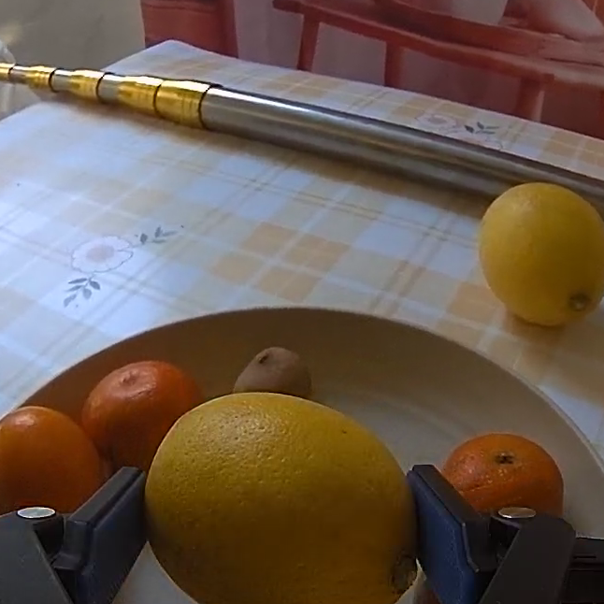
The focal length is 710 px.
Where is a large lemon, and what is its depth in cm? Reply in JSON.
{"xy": [280, 512], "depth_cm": 11.8}
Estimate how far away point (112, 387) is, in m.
0.217
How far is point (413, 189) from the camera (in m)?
0.376
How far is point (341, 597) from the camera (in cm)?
11.9
